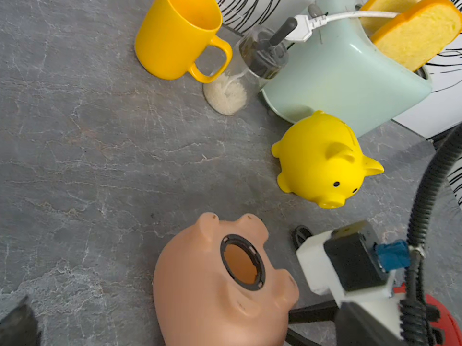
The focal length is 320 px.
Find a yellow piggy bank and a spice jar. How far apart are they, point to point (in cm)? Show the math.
Yellow piggy bank: at (321, 157), depth ≈ 40.1 cm
Spice jar: at (260, 57), depth ≈ 38.4 cm
Gap across the image ≈ 13.8 cm
Depth gap = 40.1 - 38.4 = 1.7 cm
Total distance = sqrt(gap across the image^2 + depth gap^2) = sqrt(13.8^2 + 1.7^2) = 13.9 cm
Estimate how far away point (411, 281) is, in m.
0.19
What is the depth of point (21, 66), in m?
0.34
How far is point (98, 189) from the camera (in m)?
0.32
